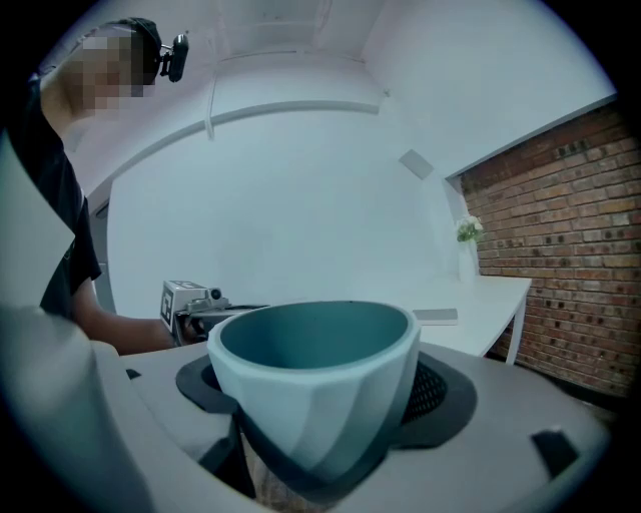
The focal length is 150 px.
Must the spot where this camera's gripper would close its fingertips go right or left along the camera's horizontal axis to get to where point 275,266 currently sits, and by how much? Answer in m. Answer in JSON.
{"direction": "left", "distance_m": 0.215}

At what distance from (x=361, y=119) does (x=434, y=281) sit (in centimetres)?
122.9

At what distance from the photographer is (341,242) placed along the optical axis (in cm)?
78.2

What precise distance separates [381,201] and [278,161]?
24.80 inches

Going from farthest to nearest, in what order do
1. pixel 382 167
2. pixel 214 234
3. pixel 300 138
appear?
1. pixel 382 167
2. pixel 300 138
3. pixel 214 234

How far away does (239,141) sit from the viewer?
697mm

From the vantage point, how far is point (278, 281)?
721 millimetres

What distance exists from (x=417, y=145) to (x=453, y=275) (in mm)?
889

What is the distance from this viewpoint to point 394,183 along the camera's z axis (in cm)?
86.1

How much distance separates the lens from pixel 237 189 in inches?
27.34

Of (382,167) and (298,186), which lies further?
(382,167)

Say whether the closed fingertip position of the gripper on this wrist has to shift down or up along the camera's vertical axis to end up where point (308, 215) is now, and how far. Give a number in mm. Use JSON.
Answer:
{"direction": "up", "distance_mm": 273}

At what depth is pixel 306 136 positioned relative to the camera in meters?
0.770

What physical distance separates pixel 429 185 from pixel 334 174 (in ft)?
2.240

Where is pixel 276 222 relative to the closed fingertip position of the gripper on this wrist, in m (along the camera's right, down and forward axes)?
(-0.215, -0.232, 0.621)

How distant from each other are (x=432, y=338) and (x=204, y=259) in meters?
1.001

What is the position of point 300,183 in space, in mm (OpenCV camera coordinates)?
(-109, -400, 754)

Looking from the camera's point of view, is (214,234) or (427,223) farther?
(427,223)

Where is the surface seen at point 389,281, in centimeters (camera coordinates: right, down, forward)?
(39.1, 12.9, 82.8)

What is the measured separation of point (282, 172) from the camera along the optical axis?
2.425ft

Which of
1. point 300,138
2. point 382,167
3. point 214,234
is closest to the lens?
point 214,234

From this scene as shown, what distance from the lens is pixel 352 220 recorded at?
31.39 inches

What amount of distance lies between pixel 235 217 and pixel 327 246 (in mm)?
489

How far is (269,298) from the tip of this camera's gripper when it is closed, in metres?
0.668

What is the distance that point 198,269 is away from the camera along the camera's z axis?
64.9cm

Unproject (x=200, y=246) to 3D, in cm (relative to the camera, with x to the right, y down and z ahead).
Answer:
(-61.7, -6.1, 65.4)

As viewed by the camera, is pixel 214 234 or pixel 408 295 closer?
pixel 214 234
